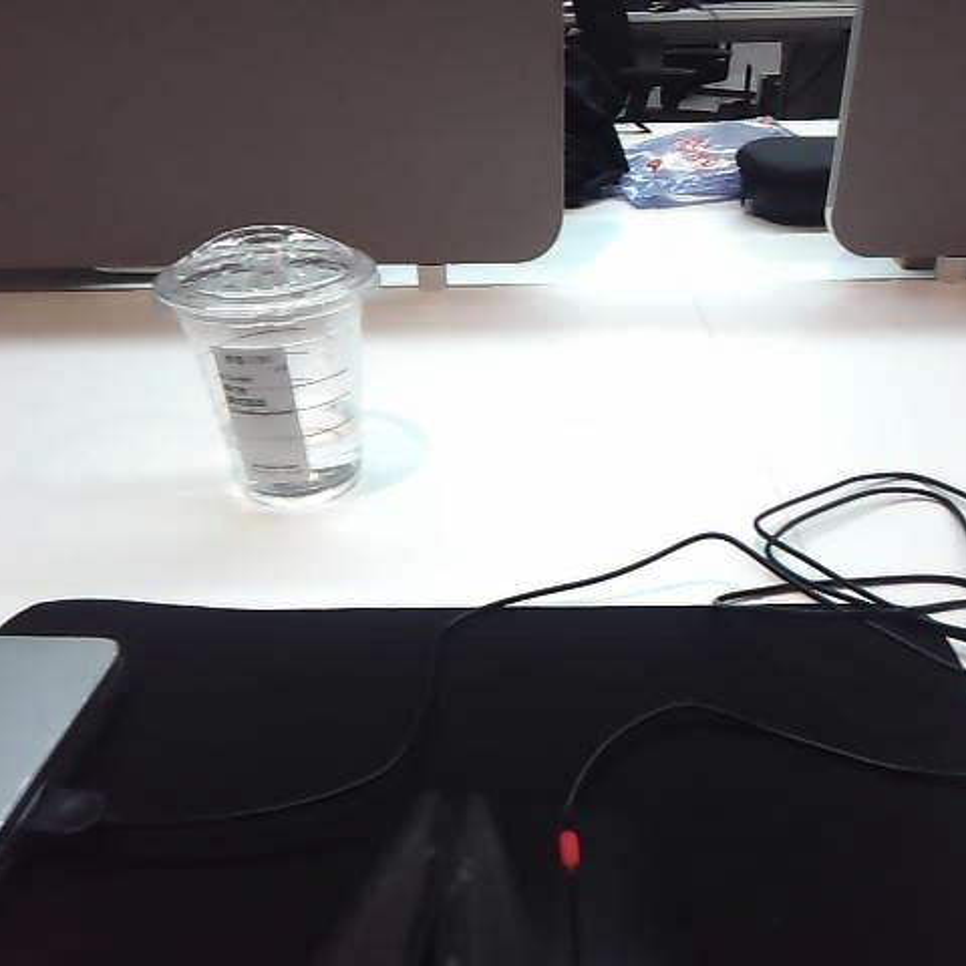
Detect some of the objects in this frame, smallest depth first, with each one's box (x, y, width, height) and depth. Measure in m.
1. clear plastic cup: [155, 225, 223, 282]; 0.379 m
2. black pouch: [737, 137, 98, 88]; 0.845 m
3. black backpack: [566, 40, 62, 167]; 0.935 m
4. clear plastic bag: [618, 121, 175, 86]; 0.967 m

